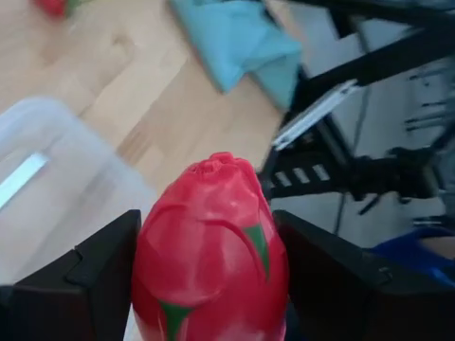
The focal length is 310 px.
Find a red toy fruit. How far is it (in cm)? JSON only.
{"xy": [210, 276], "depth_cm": 7.6}
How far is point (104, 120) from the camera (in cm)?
29.9
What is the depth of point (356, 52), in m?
0.694
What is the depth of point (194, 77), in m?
0.390
